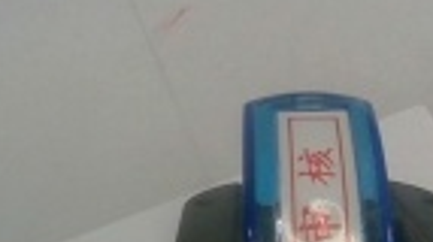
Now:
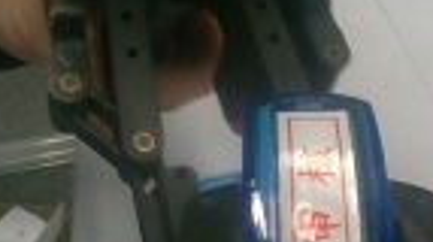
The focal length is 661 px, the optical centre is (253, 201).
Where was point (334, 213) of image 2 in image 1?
moved
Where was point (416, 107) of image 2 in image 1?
out of view
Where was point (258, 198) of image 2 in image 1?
moved
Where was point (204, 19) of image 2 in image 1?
out of view
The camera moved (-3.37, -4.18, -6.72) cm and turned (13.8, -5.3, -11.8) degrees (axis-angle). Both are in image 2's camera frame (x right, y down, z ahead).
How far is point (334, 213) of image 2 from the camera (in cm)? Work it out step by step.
Same point in image 1: it moved, so can't triangulate
Estimated depth: about 9.1 cm
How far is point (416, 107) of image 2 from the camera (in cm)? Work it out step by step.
Same point in image 1: out of view, so can't triangulate
Estimated depth: about 36.0 cm
